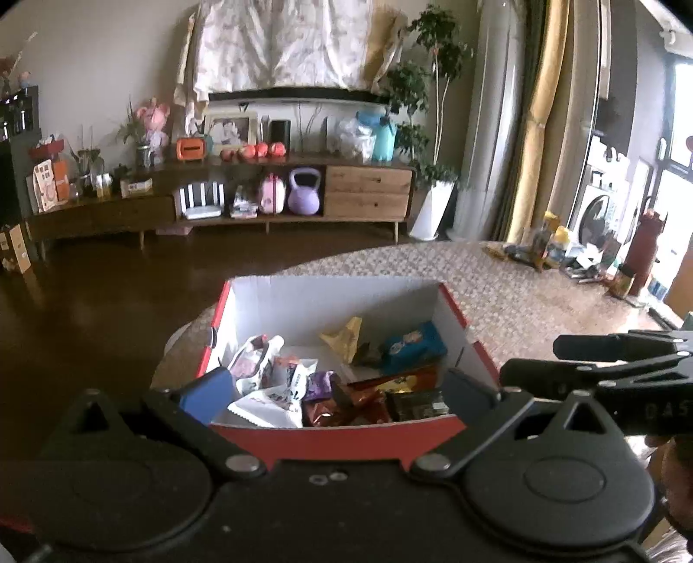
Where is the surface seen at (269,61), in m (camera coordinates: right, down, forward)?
(-0.388, -1.289, 1.405)

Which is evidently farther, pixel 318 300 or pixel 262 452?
pixel 318 300

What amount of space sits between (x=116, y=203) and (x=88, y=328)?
76.3 centimetres

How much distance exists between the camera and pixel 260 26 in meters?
1.281

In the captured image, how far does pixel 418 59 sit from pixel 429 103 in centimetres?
29.6

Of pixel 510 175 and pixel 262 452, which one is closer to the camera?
pixel 262 452

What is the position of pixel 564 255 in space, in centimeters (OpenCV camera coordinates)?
(60.3, -10.6, 70.9)

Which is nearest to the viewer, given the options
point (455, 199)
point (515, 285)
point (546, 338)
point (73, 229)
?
point (546, 338)

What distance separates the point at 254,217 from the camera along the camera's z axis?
169.4 centimetres

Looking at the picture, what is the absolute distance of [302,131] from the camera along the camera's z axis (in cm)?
179.9

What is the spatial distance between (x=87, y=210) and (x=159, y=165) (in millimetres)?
525

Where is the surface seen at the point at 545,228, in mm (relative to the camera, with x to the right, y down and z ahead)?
(517, -167, 680)

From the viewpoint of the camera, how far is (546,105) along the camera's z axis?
1.348 metres

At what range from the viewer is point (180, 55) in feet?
4.092

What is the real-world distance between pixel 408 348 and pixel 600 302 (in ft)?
1.992

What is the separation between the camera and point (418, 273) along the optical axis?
64.6cm

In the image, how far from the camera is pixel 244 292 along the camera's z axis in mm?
389

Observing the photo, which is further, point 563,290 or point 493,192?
point 493,192

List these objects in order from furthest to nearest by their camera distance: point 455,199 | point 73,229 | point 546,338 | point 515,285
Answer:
point 455,199, point 73,229, point 515,285, point 546,338

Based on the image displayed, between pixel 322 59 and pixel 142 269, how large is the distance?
1.501 meters

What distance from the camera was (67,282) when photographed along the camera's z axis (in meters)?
1.334

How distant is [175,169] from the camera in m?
1.484

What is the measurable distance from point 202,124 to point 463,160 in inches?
64.44
